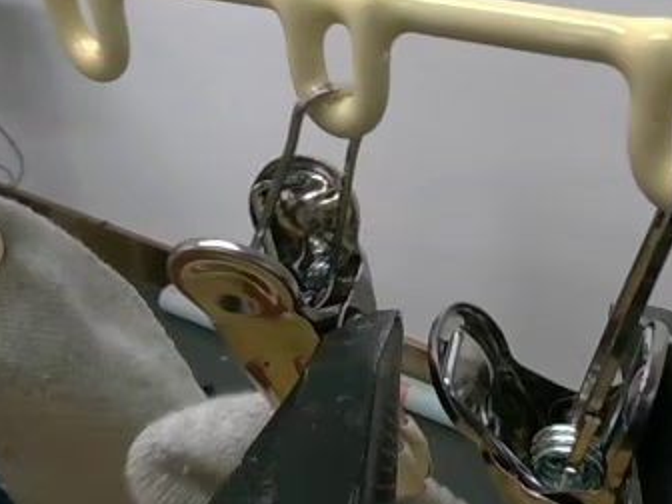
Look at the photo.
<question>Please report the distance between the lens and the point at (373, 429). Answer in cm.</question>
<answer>roughly 7.3 cm</answer>
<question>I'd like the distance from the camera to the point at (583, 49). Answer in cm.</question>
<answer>roughly 8.8 cm</answer>
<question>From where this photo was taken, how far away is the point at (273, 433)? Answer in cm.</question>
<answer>roughly 7.6 cm</answer>
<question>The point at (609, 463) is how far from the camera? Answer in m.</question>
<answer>roughly 0.092 m</answer>
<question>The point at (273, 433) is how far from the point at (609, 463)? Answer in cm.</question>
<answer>roughly 4.3 cm</answer>
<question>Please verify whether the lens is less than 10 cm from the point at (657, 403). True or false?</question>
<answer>true</answer>
